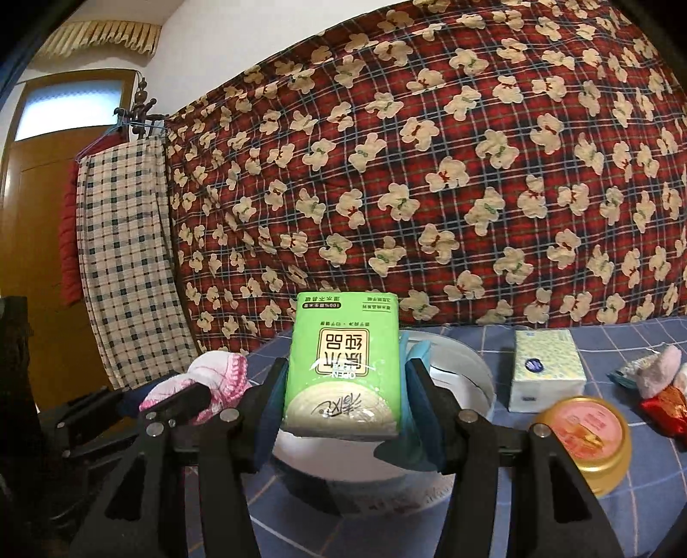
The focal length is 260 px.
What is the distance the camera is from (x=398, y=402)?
0.10 meters

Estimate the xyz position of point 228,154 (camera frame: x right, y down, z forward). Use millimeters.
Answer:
(-322, -385, 591)

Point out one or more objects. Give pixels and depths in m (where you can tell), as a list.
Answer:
- cloth (214,373): 0.172 m
- pale tissue box (545,368): 0.225 m
- red wrapper (665,409)
- white basin (467,378): 0.309 m
- gold-rimmed round tin (588,442)

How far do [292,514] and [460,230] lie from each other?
1.535 feet

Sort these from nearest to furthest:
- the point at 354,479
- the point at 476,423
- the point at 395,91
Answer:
1. the point at 476,423
2. the point at 354,479
3. the point at 395,91

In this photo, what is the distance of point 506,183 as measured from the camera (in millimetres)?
356

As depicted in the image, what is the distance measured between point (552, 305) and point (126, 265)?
1.20 m

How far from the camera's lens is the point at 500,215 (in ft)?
1.25

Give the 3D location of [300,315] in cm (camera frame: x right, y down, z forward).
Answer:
(-2.2, 0.9, 12.2)

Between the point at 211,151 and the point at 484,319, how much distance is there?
2.719 feet

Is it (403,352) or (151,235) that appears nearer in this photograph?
(403,352)

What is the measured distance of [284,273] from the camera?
2.143 ft

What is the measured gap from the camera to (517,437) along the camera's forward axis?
0.07m

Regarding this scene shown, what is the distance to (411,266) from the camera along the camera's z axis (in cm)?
48.7

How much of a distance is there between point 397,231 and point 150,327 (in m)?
0.87

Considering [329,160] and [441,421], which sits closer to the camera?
[441,421]

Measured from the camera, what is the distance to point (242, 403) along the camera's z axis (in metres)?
0.08

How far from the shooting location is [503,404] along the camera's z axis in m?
0.26
